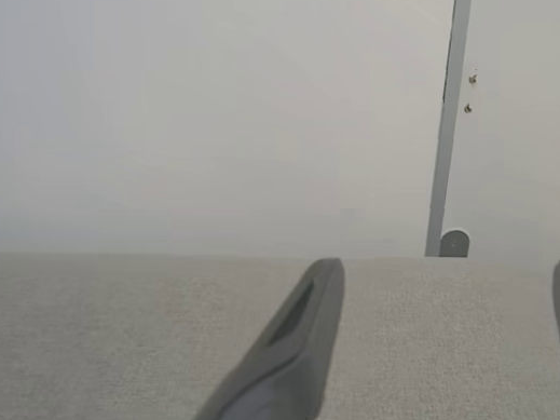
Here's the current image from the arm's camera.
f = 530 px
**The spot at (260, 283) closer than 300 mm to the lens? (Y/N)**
N

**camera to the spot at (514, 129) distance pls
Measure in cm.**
64.3 cm

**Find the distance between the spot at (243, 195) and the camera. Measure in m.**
0.671 m

